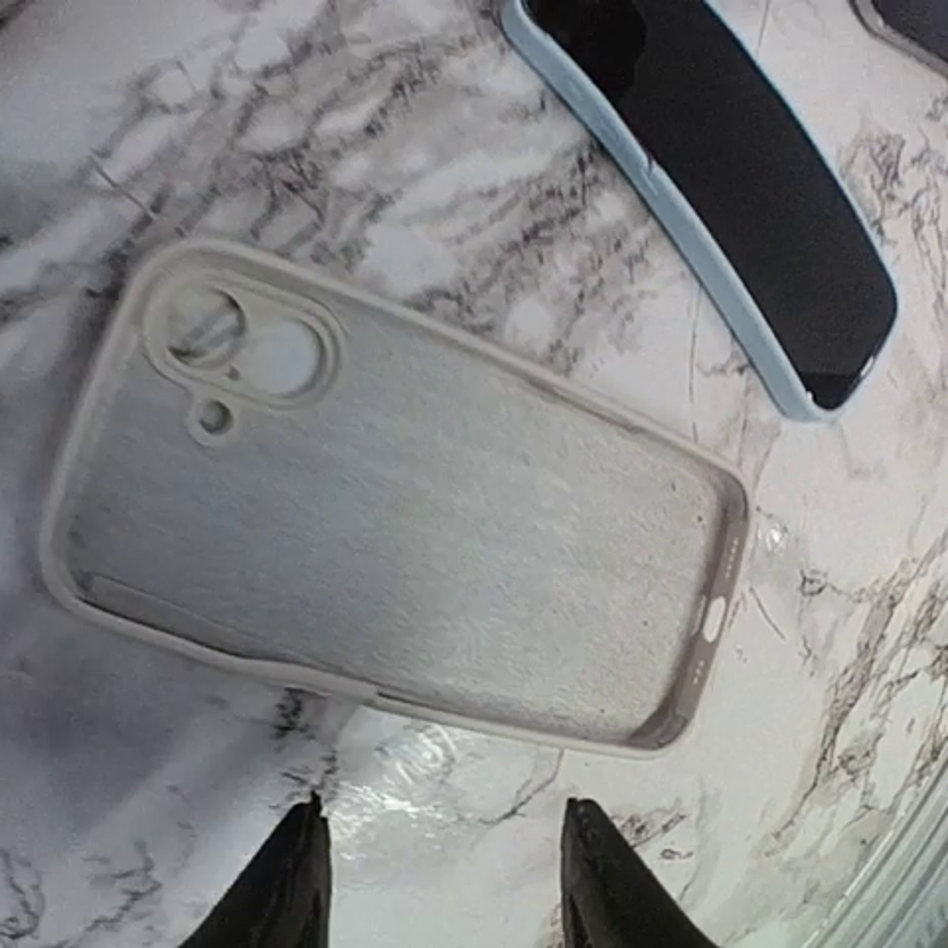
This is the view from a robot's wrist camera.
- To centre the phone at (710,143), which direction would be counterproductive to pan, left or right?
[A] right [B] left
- [B]
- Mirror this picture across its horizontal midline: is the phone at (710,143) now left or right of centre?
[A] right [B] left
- [A]
